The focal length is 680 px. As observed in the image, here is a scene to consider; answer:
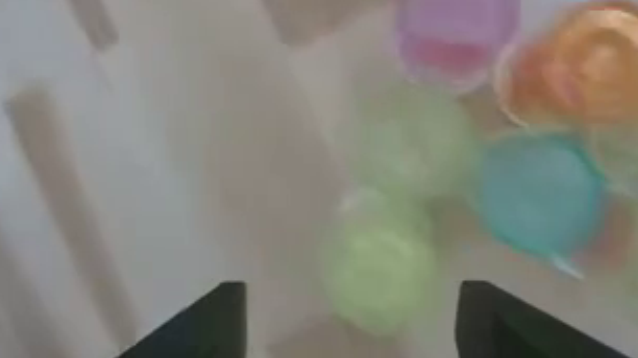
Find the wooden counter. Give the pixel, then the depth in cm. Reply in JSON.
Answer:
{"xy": [38, 124], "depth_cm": 20.5}

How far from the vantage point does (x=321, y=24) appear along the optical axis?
0.191 m

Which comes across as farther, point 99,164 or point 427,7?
point 99,164

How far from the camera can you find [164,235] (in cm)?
20.1

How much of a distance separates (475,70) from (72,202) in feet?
0.435

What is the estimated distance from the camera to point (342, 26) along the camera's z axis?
0.191 m

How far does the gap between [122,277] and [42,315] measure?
0.030 metres

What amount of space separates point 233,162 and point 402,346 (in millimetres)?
72

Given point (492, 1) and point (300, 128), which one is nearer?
point (492, 1)

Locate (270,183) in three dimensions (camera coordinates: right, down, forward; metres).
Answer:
(-0.014, 0.001, 0.196)

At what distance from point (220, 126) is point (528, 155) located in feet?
0.321

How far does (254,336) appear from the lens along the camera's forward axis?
0.199 meters

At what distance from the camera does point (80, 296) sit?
0.675 feet

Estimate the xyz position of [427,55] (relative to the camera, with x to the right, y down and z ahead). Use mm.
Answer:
(20, -23, 129)

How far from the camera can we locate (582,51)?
124 mm

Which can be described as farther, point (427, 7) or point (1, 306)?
point (1, 306)

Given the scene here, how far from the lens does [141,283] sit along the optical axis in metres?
0.203

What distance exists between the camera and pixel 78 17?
7.91 inches
